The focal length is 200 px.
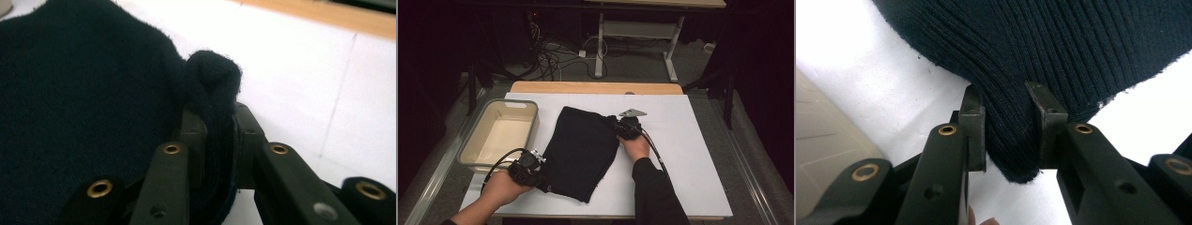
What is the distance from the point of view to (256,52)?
0.600ft

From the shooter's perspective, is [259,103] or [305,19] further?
[305,19]

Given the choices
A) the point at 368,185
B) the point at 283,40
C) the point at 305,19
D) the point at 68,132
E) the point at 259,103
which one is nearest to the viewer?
the point at 368,185

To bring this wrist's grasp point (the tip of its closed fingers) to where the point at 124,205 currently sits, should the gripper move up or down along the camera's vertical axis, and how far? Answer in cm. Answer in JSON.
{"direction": "down", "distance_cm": 2.0}

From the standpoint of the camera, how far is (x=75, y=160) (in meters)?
0.100

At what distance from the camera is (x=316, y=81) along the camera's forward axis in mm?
160

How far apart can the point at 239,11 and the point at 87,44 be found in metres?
0.163

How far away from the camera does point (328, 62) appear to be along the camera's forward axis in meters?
0.173

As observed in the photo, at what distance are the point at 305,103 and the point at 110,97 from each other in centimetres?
13.8

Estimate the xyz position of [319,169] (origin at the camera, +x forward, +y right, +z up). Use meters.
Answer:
(0.117, 0.071, -0.033)

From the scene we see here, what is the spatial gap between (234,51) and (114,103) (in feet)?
0.372

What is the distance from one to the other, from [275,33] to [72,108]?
0.189m

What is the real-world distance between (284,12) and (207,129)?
23.2 cm

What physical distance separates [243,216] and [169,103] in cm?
7.4

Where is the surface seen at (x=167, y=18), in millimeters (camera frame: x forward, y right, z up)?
(223, -33, 103)

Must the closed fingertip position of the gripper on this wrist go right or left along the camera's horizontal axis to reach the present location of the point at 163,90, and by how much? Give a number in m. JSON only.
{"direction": "left", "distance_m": 0.032}

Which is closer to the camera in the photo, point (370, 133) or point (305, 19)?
point (370, 133)

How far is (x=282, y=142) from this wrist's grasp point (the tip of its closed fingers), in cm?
4.9

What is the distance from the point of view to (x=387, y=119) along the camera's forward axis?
0.137 metres

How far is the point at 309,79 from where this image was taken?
161 mm

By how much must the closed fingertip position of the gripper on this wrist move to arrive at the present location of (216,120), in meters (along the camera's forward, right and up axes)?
(-0.027, -0.001, 0.003)

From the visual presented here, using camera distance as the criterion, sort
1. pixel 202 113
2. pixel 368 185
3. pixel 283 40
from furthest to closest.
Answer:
1. pixel 283 40
2. pixel 202 113
3. pixel 368 185

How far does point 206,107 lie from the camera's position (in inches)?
3.47

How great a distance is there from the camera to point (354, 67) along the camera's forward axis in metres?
0.169

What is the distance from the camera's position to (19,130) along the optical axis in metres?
0.112

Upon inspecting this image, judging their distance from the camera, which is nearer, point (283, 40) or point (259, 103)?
point (259, 103)

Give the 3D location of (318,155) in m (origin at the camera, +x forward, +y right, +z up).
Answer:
(0.123, 0.074, -0.026)
